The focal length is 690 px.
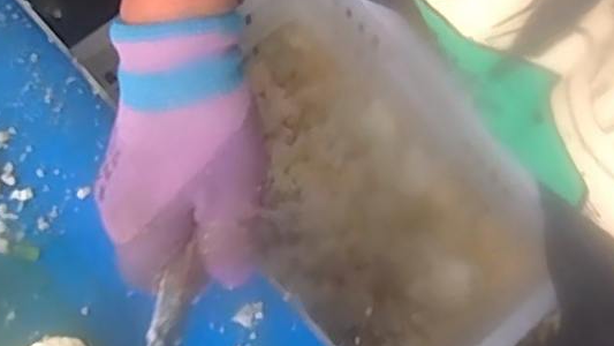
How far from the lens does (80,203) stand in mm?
386

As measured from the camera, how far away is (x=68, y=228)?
0.38m

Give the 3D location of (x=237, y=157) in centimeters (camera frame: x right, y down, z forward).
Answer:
(-2.8, -0.6, 28.1)

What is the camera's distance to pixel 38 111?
396mm

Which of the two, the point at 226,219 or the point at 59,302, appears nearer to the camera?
the point at 226,219

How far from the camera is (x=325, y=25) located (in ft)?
1.96

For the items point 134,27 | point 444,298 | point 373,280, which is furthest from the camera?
point 373,280

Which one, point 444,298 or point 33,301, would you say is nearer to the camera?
point 33,301

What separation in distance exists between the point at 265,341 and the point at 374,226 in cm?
24.3

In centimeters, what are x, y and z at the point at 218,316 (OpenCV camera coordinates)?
(-4.9, 7.9, 38.1)

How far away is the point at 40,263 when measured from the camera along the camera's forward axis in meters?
0.38

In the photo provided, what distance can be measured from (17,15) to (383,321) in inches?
15.65

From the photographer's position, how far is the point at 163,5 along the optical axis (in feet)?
0.86

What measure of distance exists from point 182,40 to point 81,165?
16.0 cm

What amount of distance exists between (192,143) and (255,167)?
2.8 cm

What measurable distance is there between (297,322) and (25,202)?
165mm

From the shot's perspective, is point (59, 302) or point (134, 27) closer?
point (134, 27)

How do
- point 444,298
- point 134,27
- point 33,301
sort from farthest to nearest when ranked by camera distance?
point 444,298, point 33,301, point 134,27

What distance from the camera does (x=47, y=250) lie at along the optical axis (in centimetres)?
38.0

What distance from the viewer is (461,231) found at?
0.59 meters

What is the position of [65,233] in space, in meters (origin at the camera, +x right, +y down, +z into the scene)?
(-0.134, 0.033, 0.383)

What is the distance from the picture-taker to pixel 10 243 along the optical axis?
1.246ft

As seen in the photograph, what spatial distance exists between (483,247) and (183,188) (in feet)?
1.24
